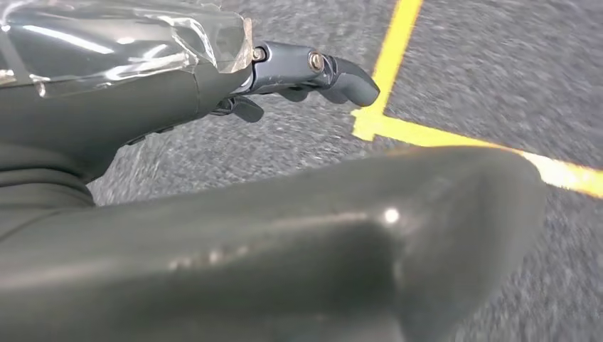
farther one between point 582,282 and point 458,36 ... point 458,36
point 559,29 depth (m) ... 0.448
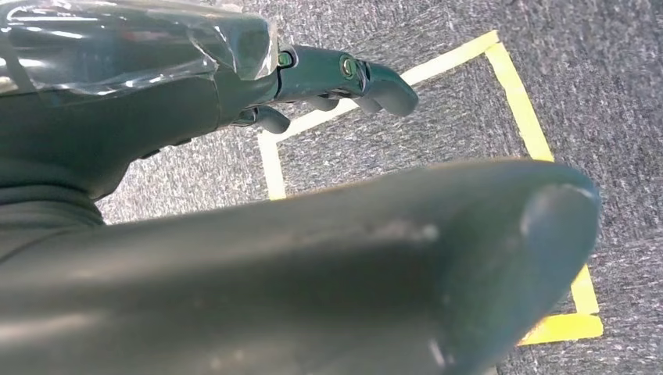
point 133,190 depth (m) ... 0.676
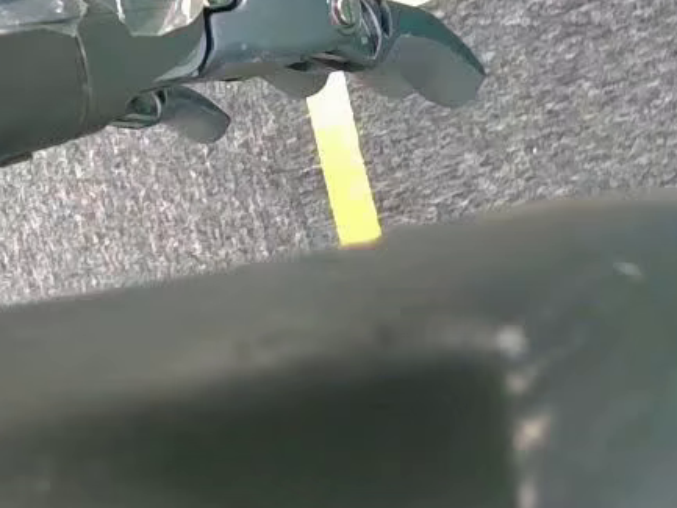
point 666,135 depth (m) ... 0.461
